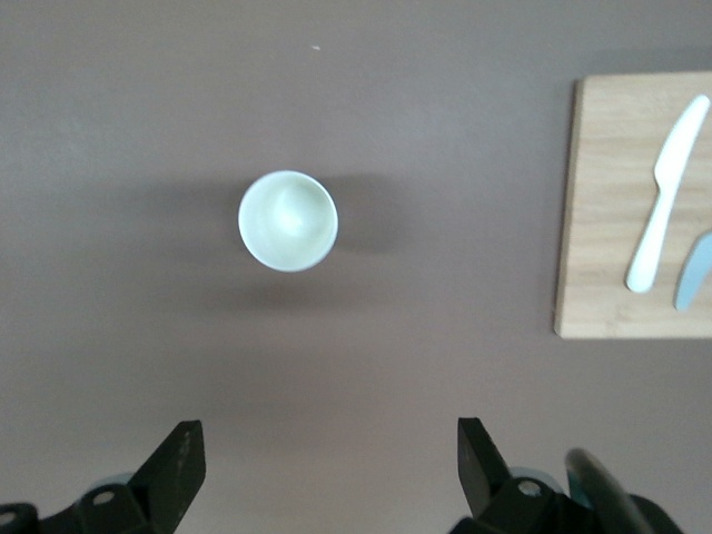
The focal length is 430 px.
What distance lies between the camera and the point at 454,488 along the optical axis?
18.65 inches

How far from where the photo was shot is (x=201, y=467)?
0.146m

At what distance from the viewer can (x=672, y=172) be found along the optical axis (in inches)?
14.55

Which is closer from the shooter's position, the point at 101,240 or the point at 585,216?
the point at 585,216

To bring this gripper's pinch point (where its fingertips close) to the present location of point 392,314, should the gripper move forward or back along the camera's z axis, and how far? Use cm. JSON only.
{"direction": "forward", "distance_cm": 26.5}

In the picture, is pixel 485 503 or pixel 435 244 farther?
pixel 435 244

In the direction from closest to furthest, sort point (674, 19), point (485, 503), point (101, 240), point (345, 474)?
point (485, 503)
point (674, 19)
point (101, 240)
point (345, 474)

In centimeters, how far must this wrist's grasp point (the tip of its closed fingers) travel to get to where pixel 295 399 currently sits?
30.6

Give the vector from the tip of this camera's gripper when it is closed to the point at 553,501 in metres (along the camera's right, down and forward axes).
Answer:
(0.056, -0.005, -0.064)

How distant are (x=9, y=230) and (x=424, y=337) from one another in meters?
0.425

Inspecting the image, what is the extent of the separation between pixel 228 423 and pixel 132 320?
14.8cm

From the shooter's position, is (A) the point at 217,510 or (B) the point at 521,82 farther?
(A) the point at 217,510

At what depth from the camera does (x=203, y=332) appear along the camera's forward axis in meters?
0.440

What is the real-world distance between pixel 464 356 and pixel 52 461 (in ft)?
1.556

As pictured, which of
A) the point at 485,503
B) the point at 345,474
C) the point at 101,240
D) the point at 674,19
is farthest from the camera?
the point at 345,474

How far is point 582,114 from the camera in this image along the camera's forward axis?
1.196ft

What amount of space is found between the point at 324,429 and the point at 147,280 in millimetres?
240

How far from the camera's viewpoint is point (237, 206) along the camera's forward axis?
408 millimetres

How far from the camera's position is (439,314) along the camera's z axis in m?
0.427

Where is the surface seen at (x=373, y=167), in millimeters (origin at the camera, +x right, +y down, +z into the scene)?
(13, -93, 395)

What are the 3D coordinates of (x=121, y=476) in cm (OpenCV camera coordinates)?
(-26.6, 23.4, 47.9)

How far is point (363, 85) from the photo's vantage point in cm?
37.8

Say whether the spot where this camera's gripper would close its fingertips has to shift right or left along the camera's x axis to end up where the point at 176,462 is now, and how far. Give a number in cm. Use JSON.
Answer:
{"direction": "left", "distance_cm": 4.3}

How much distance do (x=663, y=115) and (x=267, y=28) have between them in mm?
346

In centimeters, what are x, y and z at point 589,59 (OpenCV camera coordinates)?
(19.8, -18.0, 36.6)

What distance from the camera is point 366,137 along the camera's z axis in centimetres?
38.9

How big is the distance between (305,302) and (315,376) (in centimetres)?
8.1
